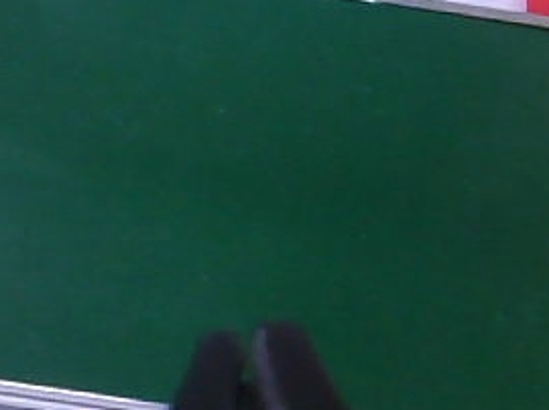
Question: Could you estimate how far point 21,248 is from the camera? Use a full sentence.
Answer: Point 21,248 appears at a camera distance of 29cm.

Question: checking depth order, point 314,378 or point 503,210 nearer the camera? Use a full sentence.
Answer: Of point 314,378 and point 503,210, nearest the camera position is point 314,378.

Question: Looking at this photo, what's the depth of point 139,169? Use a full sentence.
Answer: The distance from the camera to point 139,169 is 30cm.

